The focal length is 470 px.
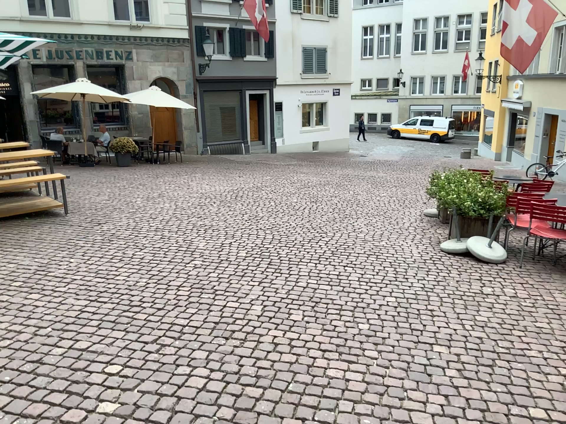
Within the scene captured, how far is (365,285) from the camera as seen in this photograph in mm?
4684

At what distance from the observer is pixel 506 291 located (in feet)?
15.1

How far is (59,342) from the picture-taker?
320 cm

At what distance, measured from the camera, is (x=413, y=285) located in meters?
4.71

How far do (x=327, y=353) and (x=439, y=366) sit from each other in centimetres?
73

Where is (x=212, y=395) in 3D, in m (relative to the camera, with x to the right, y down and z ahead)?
(-0.37, 1.02, 2.62)

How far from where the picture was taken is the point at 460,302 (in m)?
4.25

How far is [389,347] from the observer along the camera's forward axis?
3316mm

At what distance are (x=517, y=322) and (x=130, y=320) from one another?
122 inches

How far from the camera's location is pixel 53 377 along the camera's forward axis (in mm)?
2744

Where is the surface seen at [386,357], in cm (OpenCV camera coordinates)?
(73, 97, 314)

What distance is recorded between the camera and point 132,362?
2.95 metres

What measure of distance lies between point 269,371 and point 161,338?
880 millimetres

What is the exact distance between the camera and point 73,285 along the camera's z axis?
4.40 meters

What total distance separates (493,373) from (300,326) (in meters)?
1.36

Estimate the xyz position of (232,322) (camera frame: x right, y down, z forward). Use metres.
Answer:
(-0.36, 0.86, 3.66)
